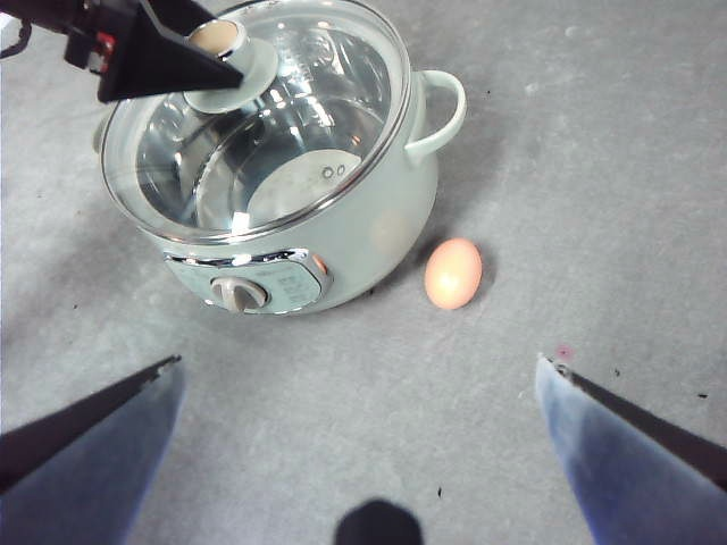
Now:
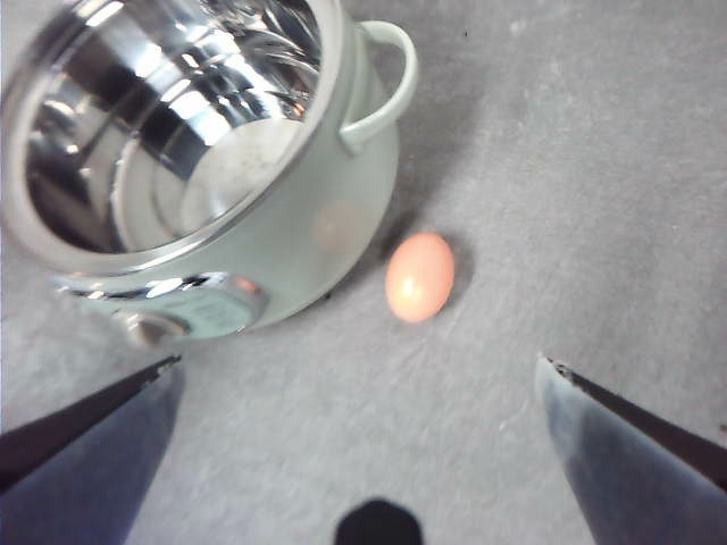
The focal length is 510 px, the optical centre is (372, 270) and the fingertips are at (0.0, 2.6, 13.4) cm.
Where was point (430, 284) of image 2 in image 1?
[463, 279]
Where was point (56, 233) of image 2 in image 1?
[155, 207]
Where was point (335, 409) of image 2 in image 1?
[378, 381]
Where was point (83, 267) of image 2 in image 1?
[180, 236]
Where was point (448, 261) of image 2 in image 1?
[477, 262]
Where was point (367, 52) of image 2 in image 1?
[424, 93]
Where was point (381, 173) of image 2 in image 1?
[427, 188]
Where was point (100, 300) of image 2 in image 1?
[196, 266]
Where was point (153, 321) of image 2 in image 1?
[245, 288]
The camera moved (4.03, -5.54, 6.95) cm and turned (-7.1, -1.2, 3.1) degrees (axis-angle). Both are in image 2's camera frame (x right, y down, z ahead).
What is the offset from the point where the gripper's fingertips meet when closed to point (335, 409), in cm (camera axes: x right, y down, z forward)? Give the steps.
In image 1: (378, 381)
Lens distortion: small
With the camera's turn undone = (378, 381) rotated by (7.1, 1.2, -3.1) degrees = (393, 316)
Parallax in y = 316 - 409 = -93 px
Pixels from centre = 316 - 270 = 46 px
Depth = (focal length * move down - pixels from centre * move ahead) / parallax = (510 * (-5.54) - 46 * 6.95) / (-93) = (-2825.4 - 319.7) / (-93) = -3145.1 / (-93) = 33.8 cm
Right of the camera = (x - centre x) * depth / focal length = (335 - 372) * 33.8 / 510 = -2.5 cm
Down from the camera = (y - centre y) * depth / focal length = (409 - 270) * 33.8 / 510 = 9.2 cm
From the fingertips = (right, down, depth) - fingertips = (-2.5, 9.2, 33.8) - (0.0, 2.6, 13.4) = (-2.5, 6.6, 20.4) cm
Between the fingers? no
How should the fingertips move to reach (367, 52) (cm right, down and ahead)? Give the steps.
In image 1: (424, 93)
Lens distortion: small
With the camera's turn undone = (424, 93) rotated by (7.1, 1.2, -3.1) degrees = (426, 15)
Parallax in x = 426 - 367 = 59 px
Pixels from centre = 426 - 372 = 54 px
Depth = (focal length * move right - pixels from centre * move ahead) / parallax = (510 * 4.03 - 54 * 6.95) / 59 = (2055.3 - 375.3) / 59 = 1680 / 59 = 28.5 cm
Right of the camera = (x - centre x) * depth / focal length = (367 - 372) * 28.5 / 510 = -0.3 cm
Down from the camera = (y - centre y) * depth / focal length = (52 - 270) * 28.5 / 510 = -12.2 cm
From the fingertips = (right, down, depth) - fingertips = (-0.3, -12.2, 28.5) - (0.0, 2.6, 13.4) = (-0.3, -14.8, 15.1) cm
Between the fingers? no
